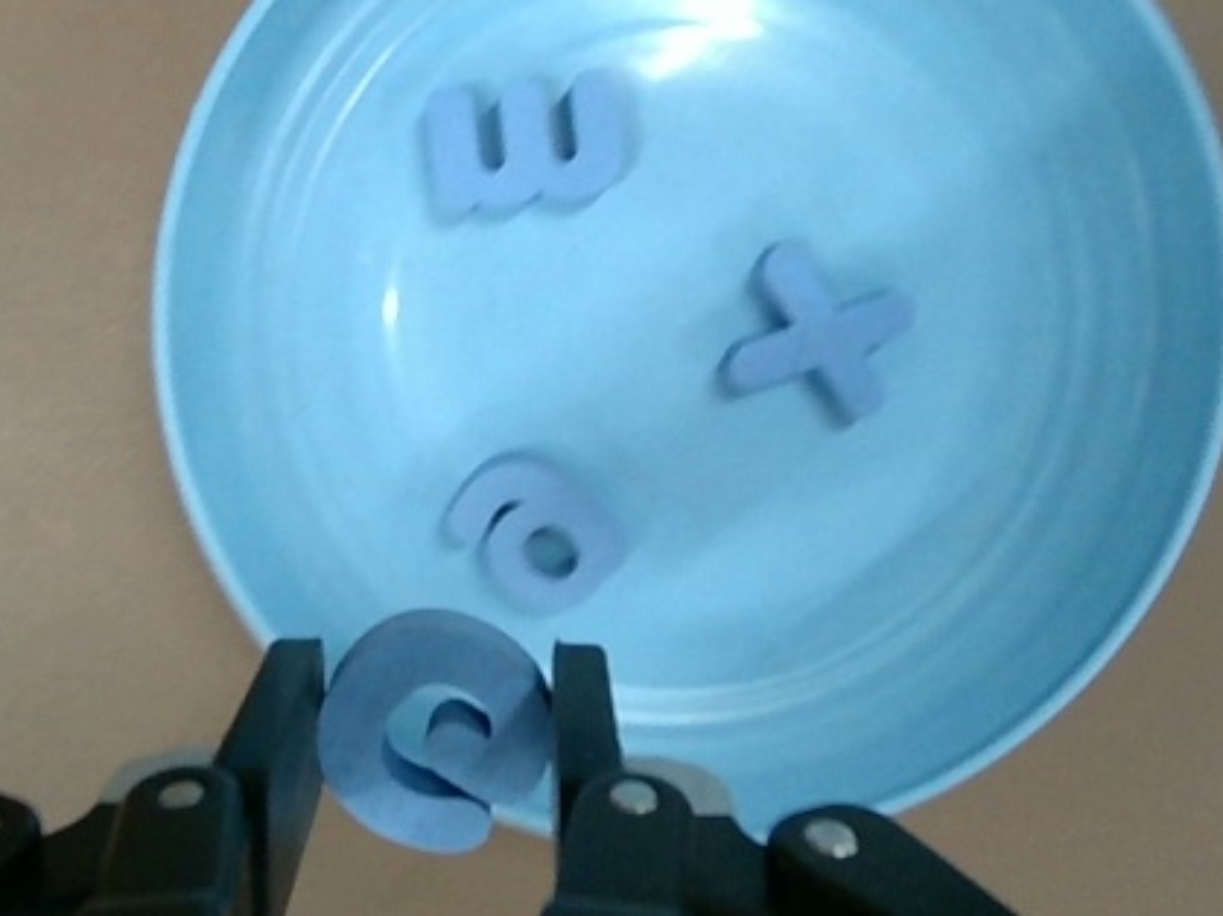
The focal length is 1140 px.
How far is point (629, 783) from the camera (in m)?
0.12
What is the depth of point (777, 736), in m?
0.23
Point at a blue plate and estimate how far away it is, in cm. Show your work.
Position in the image: (882, 65)
Edge pixels: (212, 75), (1213, 464)
Apparent size = sqrt((1213 - 212)^2 + (464 - 75)^2) = 1074 px
True size: about 19.5 cm
Distance from the camera = focal length * true size / apparent size = 1140 * 19.5 / 1074 = 20.7 cm
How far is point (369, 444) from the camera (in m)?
0.23
